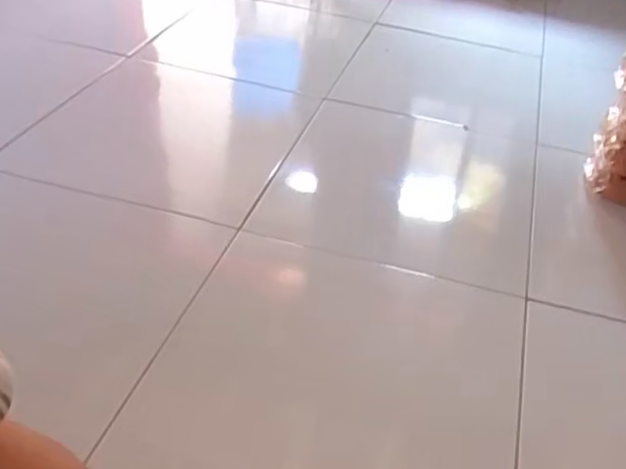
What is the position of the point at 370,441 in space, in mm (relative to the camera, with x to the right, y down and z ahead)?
(99, 345, 1069)

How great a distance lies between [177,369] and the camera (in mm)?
1187

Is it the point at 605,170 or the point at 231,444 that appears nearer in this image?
the point at 605,170

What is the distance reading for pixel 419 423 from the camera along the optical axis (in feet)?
3.333

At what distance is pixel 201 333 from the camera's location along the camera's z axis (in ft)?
3.774

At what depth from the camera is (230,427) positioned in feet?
3.768

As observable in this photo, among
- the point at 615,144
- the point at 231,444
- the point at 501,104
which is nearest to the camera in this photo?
the point at 615,144

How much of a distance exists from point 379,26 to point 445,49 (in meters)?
0.171

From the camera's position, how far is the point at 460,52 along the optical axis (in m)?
1.471

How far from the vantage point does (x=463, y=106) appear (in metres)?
1.657

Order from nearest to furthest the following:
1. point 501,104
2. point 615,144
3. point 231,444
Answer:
point 615,144
point 231,444
point 501,104

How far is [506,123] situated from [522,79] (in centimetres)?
18.1

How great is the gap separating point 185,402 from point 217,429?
3.16 inches

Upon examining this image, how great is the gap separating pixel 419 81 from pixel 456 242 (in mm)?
451

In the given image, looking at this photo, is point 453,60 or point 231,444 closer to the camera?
point 231,444

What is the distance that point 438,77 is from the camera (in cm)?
159.4

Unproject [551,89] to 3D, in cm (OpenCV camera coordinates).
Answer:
(58.1, -35.3, 145.0)

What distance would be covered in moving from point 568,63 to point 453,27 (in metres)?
0.286

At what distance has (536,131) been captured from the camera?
1.584m

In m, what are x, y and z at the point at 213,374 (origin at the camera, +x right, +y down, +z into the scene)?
(-0.172, 0.247, 1.159)

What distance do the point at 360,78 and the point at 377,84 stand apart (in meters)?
0.049

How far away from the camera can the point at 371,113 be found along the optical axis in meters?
1.187

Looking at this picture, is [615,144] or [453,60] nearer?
[615,144]
